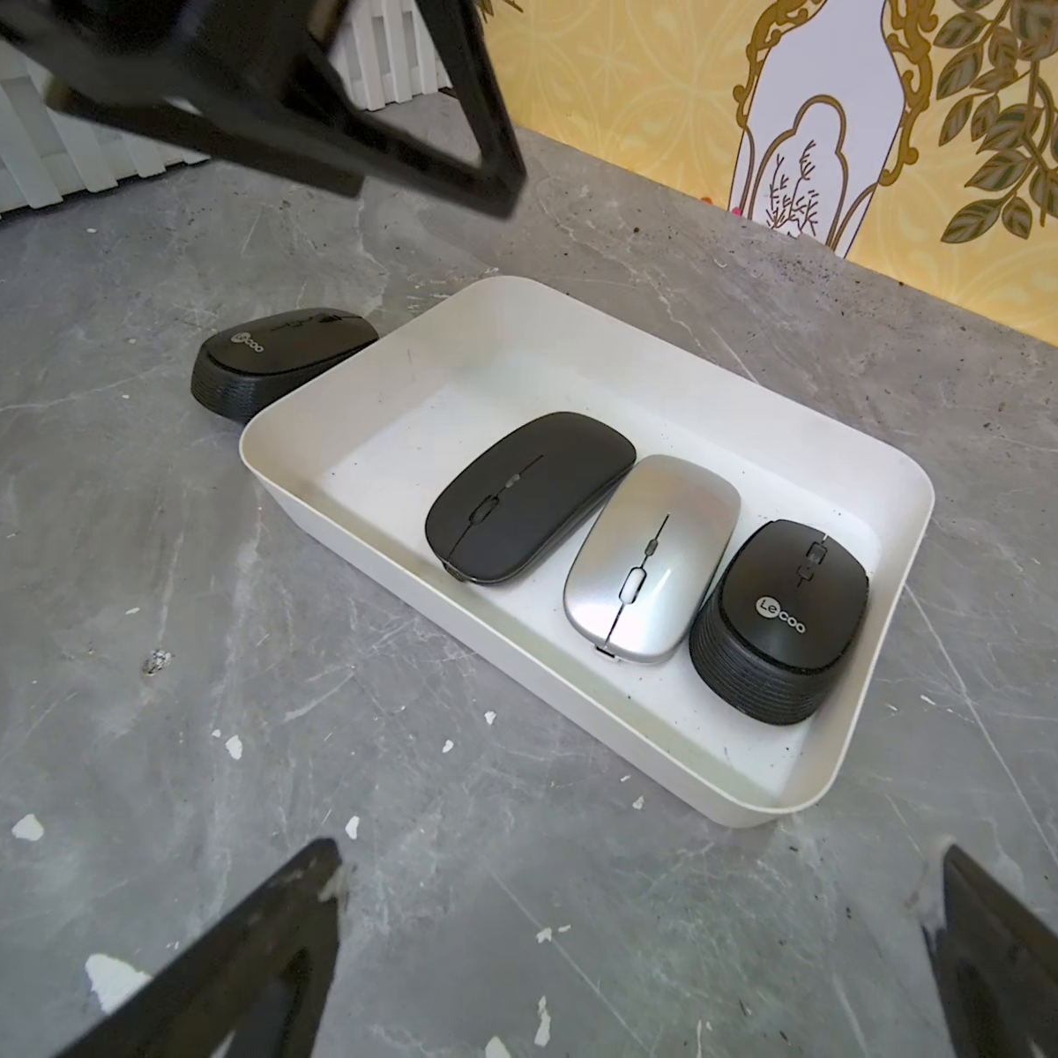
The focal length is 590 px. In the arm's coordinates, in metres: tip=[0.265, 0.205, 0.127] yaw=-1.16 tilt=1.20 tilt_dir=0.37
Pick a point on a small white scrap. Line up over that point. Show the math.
Small white scrap: at (113, 979)
Where the gripper would land: (576, 981)
Offset right in the image: about -0.134 m
Offset up in the image: about -0.003 m
Image right, in the arm's axes = (cos(yaw), sin(yaw)) = (cos(-1.16), sin(-1.16)) = (0.399, -0.917)
Image up, in the arm's axes = (-sin(yaw), cos(yaw)) = (0.917, 0.399)
Move = offset right * image right + offset up * image up = -0.134 * (0.399, -0.917) + (-0.003) * (0.917, 0.399) = (-0.056, 0.122) m
New position = tip + move = (0.265, 0.205) + (-0.056, 0.122) = (0.209, 0.327) m
Distance to move = sqrt((-0.056)^2 + 0.122^2) = 0.134 m
Lined up to begin with (within 0.02 m)? 0.134 >= 0.02, so no
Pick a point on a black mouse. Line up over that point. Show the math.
Black mouse: at (536, 482)
Where the gripper would land: (576, 981)
Offset right in the image: about -0.028 m
Offset up in the image: about 0.180 m
Image right, in the arm's axes = (cos(yaw), sin(yaw)) = (cos(-1.16), sin(-1.16)) = (0.399, -0.917)
Image up, in the arm's axes = (-sin(yaw), cos(yaw)) = (0.917, 0.399)
Move = offset right * image right + offset up * image up = -0.028 * (0.399, -0.917) + 0.180 * (0.917, 0.399) = (0.154, 0.097) m
New position = tip + move = (0.265, 0.205) + (0.154, 0.097) = (0.419, 0.302) m
Distance to move = sqrt(0.154^2 + 0.097^2) = 0.182 m
Lined up to begin with (within 0.02 m)? 0.182 >= 0.02, so no
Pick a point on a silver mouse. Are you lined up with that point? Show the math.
Silver mouse: at (647, 560)
Where the gripper would land: (576, 981)
Offset right in the image: about 0.024 m
Offset up in the image: about 0.139 m
Image right, in the arm's axes = (cos(yaw), sin(yaw)) = (cos(-1.16), sin(-1.16)) = (0.399, -0.917)
Image up, in the arm's axes = (-sin(yaw), cos(yaw)) = (0.917, 0.399)
Move = offset right * image right + offset up * image up = 0.024 * (0.399, -0.917) + 0.139 * (0.917, 0.399) = (0.137, 0.033) m
New position = tip + move = (0.265, 0.205) + (0.137, 0.033) = (0.402, 0.238) m
Distance to move = sqrt(0.137^2 + 0.033^2) = 0.141 m
Lined up (within 0.02 m)? 0.141 >= 0.02, so no
